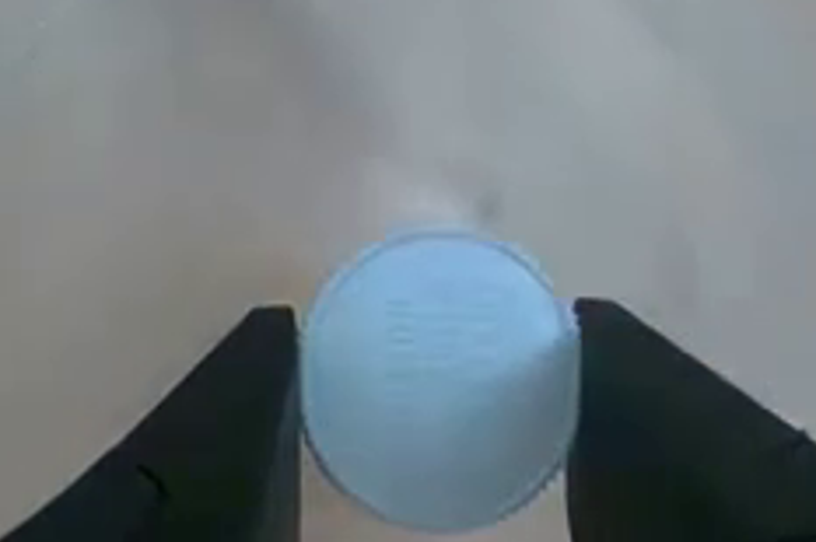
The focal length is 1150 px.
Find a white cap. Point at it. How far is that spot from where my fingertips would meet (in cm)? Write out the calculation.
Where the fingertips would meet: at (404, 343), depth ≈ 10.9 cm
White cap: at (439, 330), depth ≈ 10.4 cm
Forward = object depth - fingertip depth = 10.4 - 10.9 = -0.5 cm
Right of the fingertips ≈ 0.3 cm
Down from the fingertips ≈ -0.2 cm
Total distance = √(forward² + right² + down²) = √((-0.5)² + 0.3² + (-0.2)²) = 0.6 cm
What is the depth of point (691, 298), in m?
0.18
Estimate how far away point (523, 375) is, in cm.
9.6
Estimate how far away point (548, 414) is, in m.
0.09
